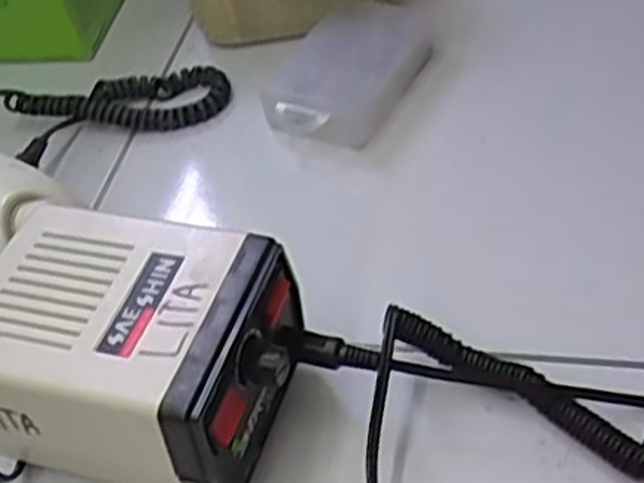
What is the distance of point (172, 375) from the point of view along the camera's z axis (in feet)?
1.06

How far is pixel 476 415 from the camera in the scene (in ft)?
1.28

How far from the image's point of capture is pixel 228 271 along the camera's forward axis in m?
0.36

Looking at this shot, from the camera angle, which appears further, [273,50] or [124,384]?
[273,50]

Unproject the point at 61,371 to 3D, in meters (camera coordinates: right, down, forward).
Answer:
(-0.101, 0.050, 0.331)

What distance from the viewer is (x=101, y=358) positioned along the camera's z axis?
33.4 centimetres

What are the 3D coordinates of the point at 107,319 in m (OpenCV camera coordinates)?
(-0.088, 0.032, 0.347)

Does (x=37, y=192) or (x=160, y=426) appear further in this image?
(x=37, y=192)

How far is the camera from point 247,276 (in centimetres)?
36.2

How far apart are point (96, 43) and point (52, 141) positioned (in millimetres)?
111

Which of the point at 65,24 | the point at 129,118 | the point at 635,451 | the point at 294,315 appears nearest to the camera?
the point at 635,451

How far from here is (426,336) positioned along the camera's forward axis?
403 mm

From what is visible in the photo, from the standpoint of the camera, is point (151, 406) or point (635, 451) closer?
point (151, 406)

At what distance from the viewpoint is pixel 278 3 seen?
1.976 feet

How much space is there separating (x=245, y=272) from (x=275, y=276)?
0.057ft

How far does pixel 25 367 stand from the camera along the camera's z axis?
33.4 cm

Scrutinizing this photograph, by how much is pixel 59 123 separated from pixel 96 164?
37 mm

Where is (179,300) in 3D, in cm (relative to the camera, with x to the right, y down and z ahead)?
(-5.9, 2.4, 34.9)

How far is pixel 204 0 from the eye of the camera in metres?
0.61

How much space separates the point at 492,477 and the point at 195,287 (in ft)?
0.51

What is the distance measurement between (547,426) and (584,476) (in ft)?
0.09

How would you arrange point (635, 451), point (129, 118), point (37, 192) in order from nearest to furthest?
point (635, 451)
point (37, 192)
point (129, 118)

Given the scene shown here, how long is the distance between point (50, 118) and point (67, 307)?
10.12 inches
